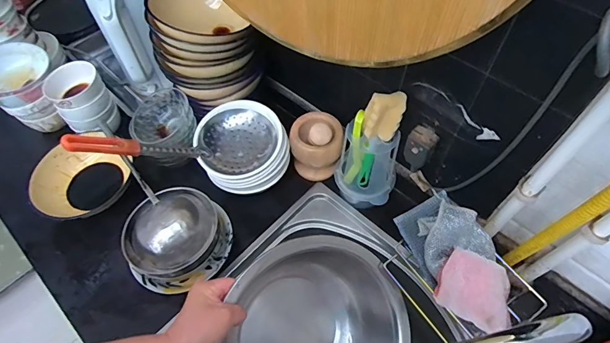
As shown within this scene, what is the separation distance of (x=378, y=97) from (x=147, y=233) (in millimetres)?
432

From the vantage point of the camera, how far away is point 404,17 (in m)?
0.38

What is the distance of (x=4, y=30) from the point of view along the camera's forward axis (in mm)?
782

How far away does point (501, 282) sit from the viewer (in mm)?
497

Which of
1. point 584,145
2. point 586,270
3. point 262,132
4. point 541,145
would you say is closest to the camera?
point 584,145

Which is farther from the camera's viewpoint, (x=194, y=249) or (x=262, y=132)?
(x=262, y=132)

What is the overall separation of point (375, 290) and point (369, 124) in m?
0.24

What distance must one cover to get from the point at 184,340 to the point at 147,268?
0.859ft

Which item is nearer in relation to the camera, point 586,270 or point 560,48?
point 560,48

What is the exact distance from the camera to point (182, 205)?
0.65 meters

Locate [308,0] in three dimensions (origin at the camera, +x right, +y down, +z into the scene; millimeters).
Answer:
(4, -193, 426)

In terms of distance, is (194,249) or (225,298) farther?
(194,249)

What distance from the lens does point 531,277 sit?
621 millimetres

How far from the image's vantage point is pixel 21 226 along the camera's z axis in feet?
2.42

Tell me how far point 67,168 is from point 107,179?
76 millimetres

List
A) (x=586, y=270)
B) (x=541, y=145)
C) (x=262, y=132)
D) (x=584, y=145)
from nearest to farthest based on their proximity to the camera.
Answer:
(x=584, y=145) → (x=541, y=145) → (x=586, y=270) → (x=262, y=132)

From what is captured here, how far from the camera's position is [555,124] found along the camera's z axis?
45.2 centimetres

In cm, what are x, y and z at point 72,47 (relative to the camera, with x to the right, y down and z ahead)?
(-58.4, -31.1, 94.3)

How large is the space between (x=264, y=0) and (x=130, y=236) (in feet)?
1.42

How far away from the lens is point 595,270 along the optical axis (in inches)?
21.55

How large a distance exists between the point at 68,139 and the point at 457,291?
571 millimetres

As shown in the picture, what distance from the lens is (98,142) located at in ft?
1.84

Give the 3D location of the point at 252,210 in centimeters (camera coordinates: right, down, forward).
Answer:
(-11.0, 8.2, 78.9)
